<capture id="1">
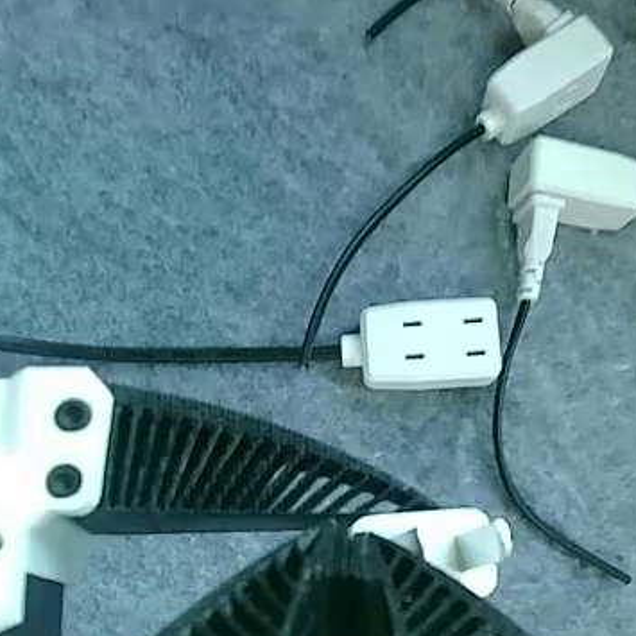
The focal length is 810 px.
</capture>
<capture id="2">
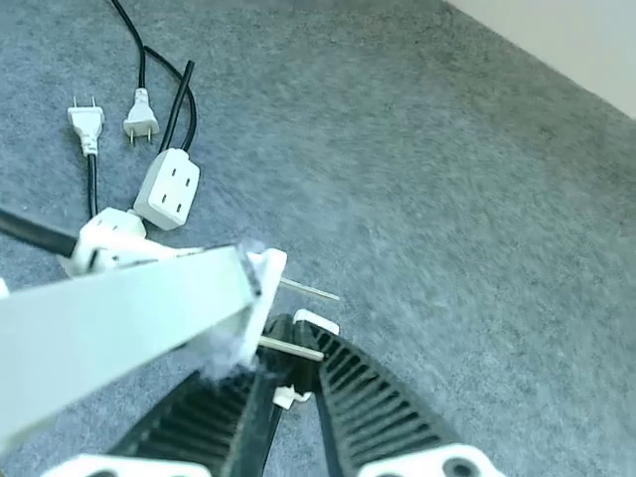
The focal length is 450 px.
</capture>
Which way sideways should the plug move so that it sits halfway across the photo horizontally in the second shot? right
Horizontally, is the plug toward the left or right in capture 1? right
